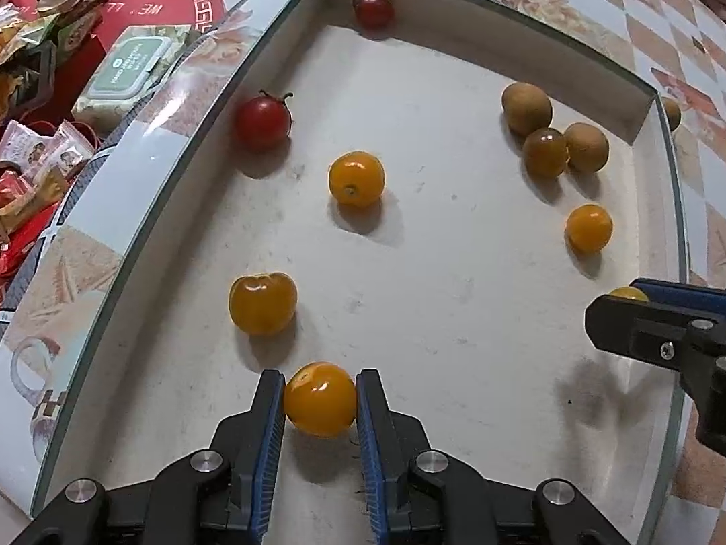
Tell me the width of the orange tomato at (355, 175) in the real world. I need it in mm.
21
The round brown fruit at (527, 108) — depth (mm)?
165
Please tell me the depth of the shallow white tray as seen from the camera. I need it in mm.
155
